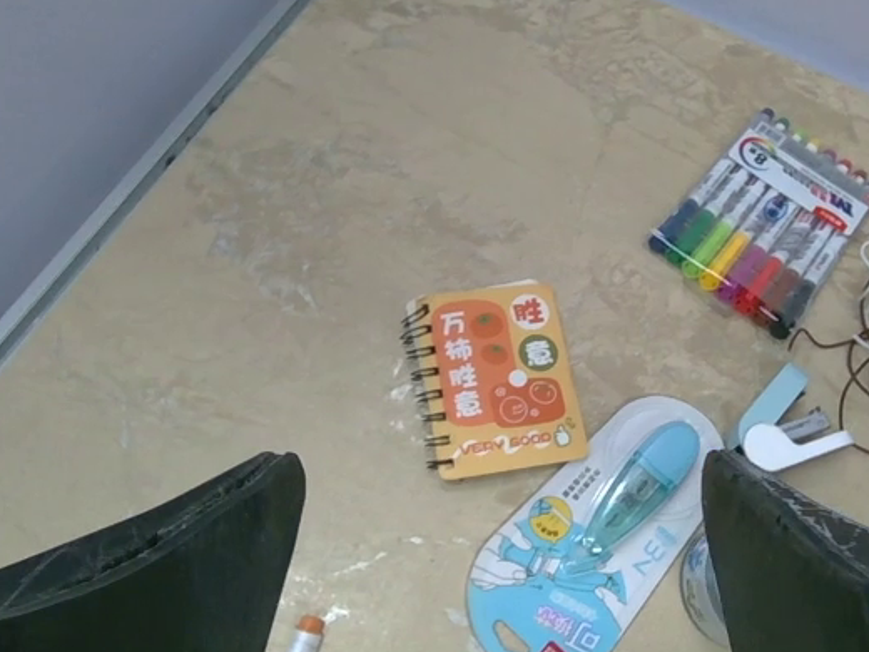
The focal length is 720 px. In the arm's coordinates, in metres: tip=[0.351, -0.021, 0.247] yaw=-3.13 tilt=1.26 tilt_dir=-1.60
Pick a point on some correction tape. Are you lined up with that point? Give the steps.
Correction tape: at (595, 537)
Spot straight below the gripper: (466, 586)
Offset right in the image ≈ 0.063 m
Offset up in the image ≈ 0.023 m
Image right, in the arm's axes = (cos(yaw), sin(yaw)) = (cos(-3.13), sin(-3.13)) = (-1.000, -0.012)
Image up, in the arm's axes = (-sin(yaw), cos(yaw)) = (0.012, -1.000)
Move = offset right × image right + offset up × image up = 0.063 × (-1.000, -0.012) + 0.023 × (0.012, -1.000) = (-0.063, -0.024) m
New position = tip + move = (0.351, -0.021) + (-0.063, -0.024) = (0.288, -0.045) m
Length of the move = √((-0.063)² + (-0.024)²) = 0.067 m
Lined up (within 0.02 m)? 0.067 ≥ 0.02, so no
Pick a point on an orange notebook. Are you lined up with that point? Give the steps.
Orange notebook: at (495, 376)
Spot straight below the gripper: (466, 586)
Offset right in the image ≈ 0.011 m
Offset up in the image ≈ 0.108 m
Image right, in the arm's axes = (cos(yaw), sin(yaw)) = (cos(-3.13), sin(-3.13)) = (-1.000, -0.012)
Image up, in the arm's axes = (-sin(yaw), cos(yaw)) = (0.012, -1.000)
Move = offset right × image right + offset up × image up = 0.011 × (-1.000, -0.012) + 0.108 × (0.012, -1.000) = (-0.010, -0.108) m
New position = tip + move = (0.351, -0.021) + (-0.010, -0.108) = (0.341, -0.129) m
Length of the move = √((-0.010)² + (-0.108)²) = 0.108 m
Lined up (within 0.02 m)? 0.108 ≥ 0.02, so no
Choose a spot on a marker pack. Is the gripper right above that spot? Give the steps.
Marker pack: at (766, 219)
Spot straight below the gripper: (466, 586)
Offset right in the image ≈ 0.177 m
Offset up in the image ≈ 0.217 m
Image right, in the arm's axes = (cos(yaw), sin(yaw)) = (cos(-3.13), sin(-3.13)) = (-1.000, -0.012)
Image up, in the arm's axes = (-sin(yaw), cos(yaw)) = (0.012, -1.000)
Move = offset right × image right + offset up × image up = 0.177 × (-1.000, -0.012) + 0.217 × (0.012, -1.000) = (-0.174, -0.219) m
New position = tip + move = (0.351, -0.021) + (-0.174, -0.219) = (0.177, -0.240) m
Length of the move = √((-0.174)² + (-0.219)²) = 0.280 m
Lined up (within 0.02 m)? 0.280 ≥ 0.02, so no
